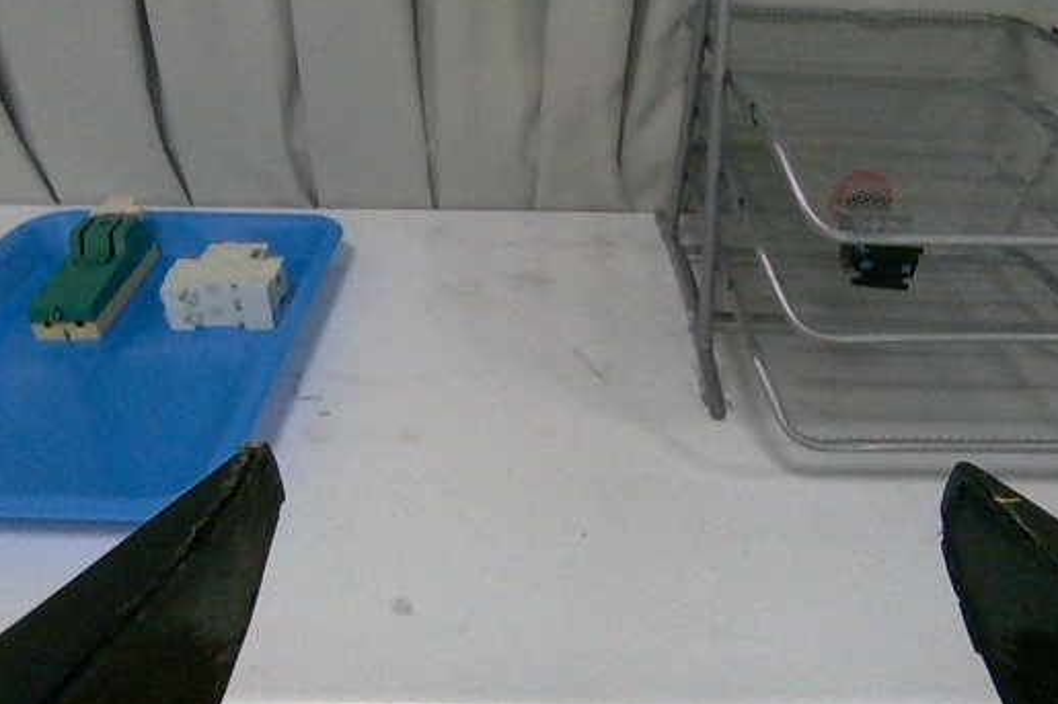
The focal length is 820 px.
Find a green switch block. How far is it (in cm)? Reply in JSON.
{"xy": [93, 271], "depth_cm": 59.0}
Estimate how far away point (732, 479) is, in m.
0.463
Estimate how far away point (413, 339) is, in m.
0.575
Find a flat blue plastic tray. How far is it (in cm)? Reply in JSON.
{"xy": [52, 395], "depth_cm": 51.6}
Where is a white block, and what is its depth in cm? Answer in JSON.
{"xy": [227, 292], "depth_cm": 56.5}
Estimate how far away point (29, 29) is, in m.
0.643
